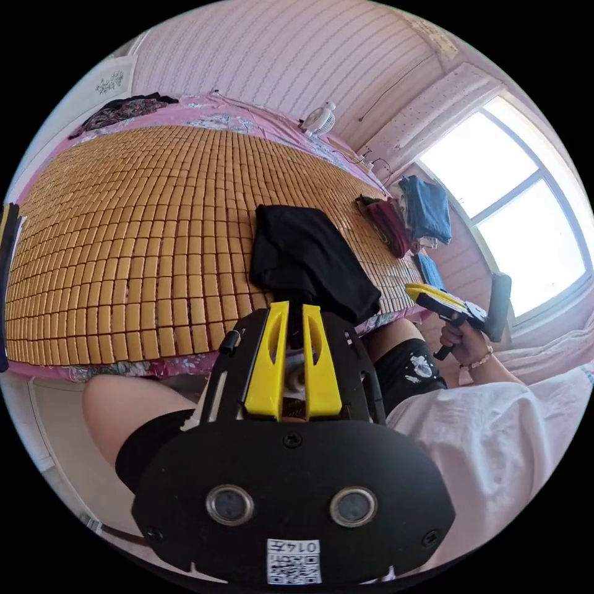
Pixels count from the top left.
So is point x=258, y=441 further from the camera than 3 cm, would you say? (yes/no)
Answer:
Yes.
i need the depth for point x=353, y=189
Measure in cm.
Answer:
82.0 cm.
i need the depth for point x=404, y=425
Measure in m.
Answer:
0.239 m.
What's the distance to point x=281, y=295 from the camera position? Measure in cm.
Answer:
33.4 cm.
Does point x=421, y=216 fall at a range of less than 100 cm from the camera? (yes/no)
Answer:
Yes.
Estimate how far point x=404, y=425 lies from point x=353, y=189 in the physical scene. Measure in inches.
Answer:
40.9 in.
